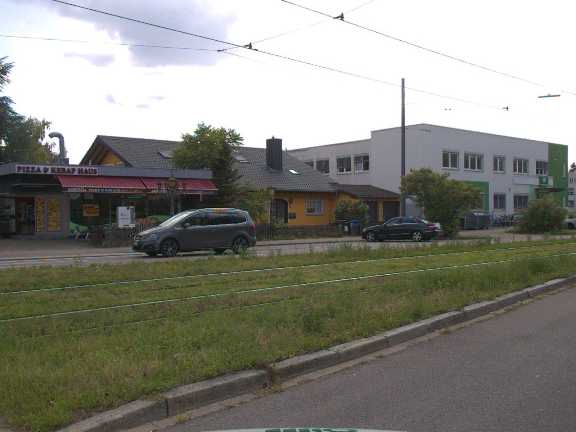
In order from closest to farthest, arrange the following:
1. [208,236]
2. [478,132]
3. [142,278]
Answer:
[142,278] < [208,236] < [478,132]

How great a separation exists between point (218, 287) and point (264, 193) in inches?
988

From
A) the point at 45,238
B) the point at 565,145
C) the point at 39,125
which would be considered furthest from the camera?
the point at 565,145

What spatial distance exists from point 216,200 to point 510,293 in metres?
29.2

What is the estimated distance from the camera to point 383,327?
6.93 metres

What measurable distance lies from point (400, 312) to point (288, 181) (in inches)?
1562

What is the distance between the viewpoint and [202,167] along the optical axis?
37.9m

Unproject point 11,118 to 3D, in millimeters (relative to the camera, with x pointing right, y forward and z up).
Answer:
(-25314, 52900, 8491)

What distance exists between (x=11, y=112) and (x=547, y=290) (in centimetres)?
5419

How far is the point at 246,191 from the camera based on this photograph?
3703cm

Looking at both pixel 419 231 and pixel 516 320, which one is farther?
pixel 419 231

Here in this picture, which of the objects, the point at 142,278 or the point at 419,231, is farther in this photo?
the point at 419,231

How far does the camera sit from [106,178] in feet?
108

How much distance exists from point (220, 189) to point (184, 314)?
2897 cm

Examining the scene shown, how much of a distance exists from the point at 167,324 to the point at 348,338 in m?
2.67

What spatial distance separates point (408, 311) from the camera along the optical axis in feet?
25.6

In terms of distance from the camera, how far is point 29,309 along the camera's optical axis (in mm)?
8792

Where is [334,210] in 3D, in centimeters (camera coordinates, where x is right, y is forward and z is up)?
(397, 4999, 45)

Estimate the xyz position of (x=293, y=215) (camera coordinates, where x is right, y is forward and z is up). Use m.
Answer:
(0.46, 47.24, 0.02)

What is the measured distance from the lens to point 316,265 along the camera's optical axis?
16.3 meters

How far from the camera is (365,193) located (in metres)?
48.4

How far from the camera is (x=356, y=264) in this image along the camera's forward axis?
16456 millimetres

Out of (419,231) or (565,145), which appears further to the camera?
(565,145)
